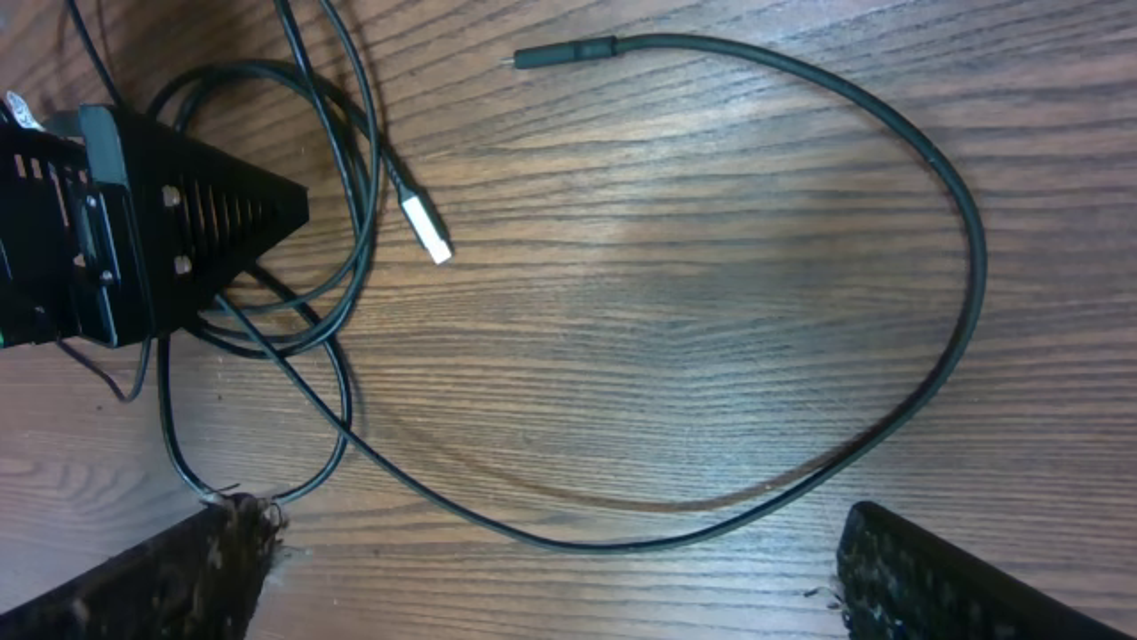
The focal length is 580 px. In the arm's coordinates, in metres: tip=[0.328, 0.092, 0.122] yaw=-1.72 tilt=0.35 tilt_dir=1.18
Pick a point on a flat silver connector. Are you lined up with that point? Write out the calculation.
Flat silver connector: pixel (423, 226)
Where the gripper would land: (686, 300)
Error right in the image ≈ -0.108 m
Error up in the image ≈ 0.020 m
Image right, in the arm's axes = (cos(yaw), sin(yaw)) = (cos(-1.72), sin(-1.72)) = (-0.149, -0.989)
Image up, in the arm's axes = (-sin(yaw), cos(yaw)) = (0.989, -0.149)
Move = error right × image right + error up × image up = -0.108 × (-0.149, -0.989) + 0.020 × (0.989, -0.149) = (0.036, 0.104) m
New position = tip + move = (0.328, 0.092) + (0.036, 0.104) = (0.364, 0.196) m
Length of the move = √(0.036² + 0.104²) = 0.110 m
Lined up (within 0.02 m)? 0.110 ≥ 0.02, so no
